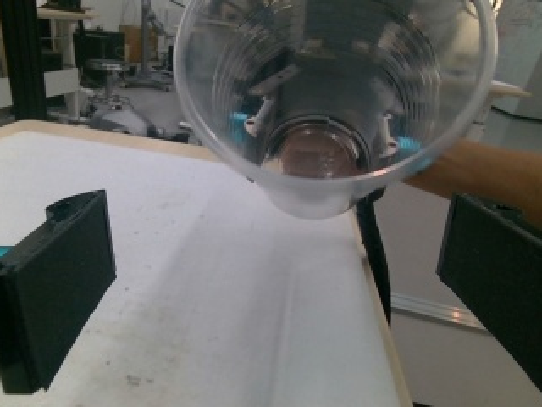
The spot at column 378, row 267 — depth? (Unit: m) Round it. 0.36m
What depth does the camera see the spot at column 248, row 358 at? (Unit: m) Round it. 0.25m
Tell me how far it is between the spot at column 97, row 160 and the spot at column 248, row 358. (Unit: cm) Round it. 37cm
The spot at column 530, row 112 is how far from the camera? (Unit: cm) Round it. 455cm
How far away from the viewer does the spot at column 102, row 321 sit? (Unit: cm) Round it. 25cm
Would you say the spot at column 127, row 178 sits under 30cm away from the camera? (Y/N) N
